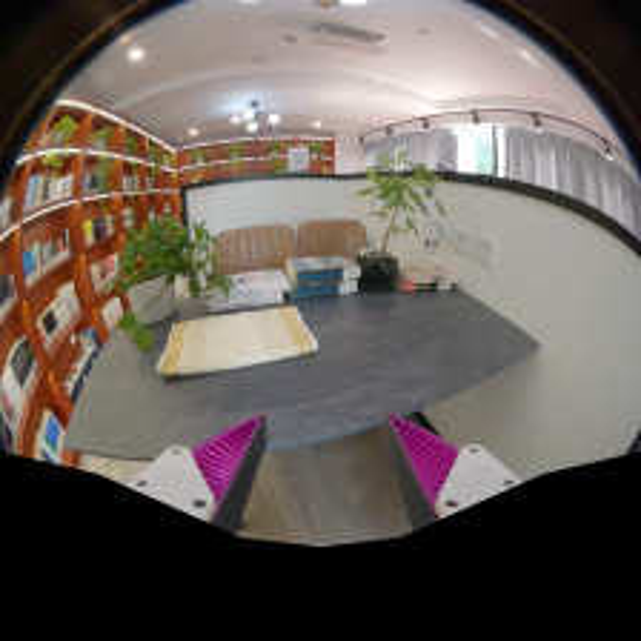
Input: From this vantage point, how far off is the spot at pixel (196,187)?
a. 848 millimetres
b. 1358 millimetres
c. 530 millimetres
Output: b
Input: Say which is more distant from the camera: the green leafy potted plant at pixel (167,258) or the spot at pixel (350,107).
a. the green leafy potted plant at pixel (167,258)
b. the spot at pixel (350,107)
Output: b
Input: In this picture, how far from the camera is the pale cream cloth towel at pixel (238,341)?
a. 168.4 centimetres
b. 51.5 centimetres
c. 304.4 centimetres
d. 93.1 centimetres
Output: b
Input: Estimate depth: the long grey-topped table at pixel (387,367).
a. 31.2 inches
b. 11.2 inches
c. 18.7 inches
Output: c
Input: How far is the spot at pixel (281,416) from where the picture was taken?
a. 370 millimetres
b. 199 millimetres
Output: a
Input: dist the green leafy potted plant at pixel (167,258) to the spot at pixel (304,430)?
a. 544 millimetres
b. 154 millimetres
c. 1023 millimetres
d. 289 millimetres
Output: a
